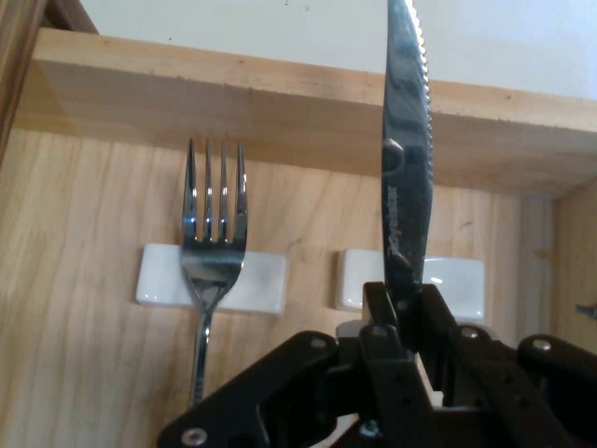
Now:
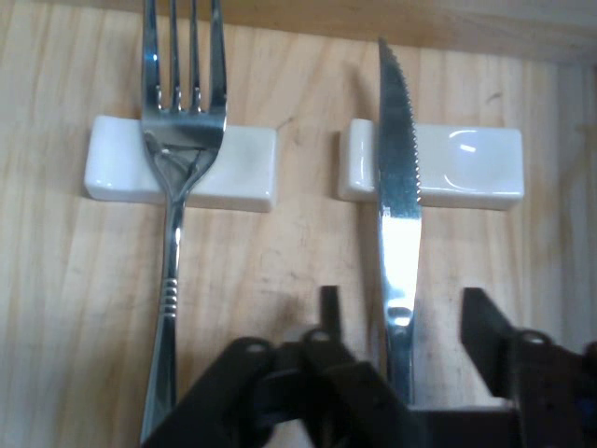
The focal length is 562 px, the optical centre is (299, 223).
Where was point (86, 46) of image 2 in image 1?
[139, 177]
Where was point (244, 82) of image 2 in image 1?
[263, 208]
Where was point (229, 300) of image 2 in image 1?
hidden
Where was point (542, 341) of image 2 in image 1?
on the gripper
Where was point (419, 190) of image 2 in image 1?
hidden
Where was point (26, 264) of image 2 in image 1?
[88, 357]
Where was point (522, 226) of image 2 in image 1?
hidden
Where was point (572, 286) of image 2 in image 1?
hidden
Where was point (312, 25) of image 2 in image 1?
[319, 165]
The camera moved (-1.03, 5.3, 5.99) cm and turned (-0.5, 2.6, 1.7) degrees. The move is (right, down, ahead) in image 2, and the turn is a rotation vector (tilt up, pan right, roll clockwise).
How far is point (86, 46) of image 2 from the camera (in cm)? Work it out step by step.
Same point in image 1: (139, 177)
Lens distortion: small
With the camera's turn undone = (139, 177) rotated by (0.5, -2.6, -1.7) degrees = (110, 177)
Disparity in y = 177 - 46 = 131 px
Pixels from centre = 177 - 223 = -46 px
Depth = (focal length · move down - pixels from centre · move ahead) / disparity = (562 · 5.3 - (-46) · 5.99) / 131 = (2978.6 - (-275.54)) / 131 = 3254.14 / 131 = 24.8 cm
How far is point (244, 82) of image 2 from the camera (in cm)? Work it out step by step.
Same point in image 1: (263, 208)
Lens distortion: small
With the camera's turn undone = (263, 208) rotated by (0.5, -2.6, -1.7) degrees = (237, 204)
Disparity in y = 204 - 82 = 122 px
Pixels from centre = 204 - 223 = -19 px
Depth = (focal length · move down - pixels from centre · move ahead) / disparity = (562 · 5.3 - (-19) · 5.99) / 122 = (2978.6 - (-113.81)) / 122 = 3092.41 / 122 = 25.3 cm
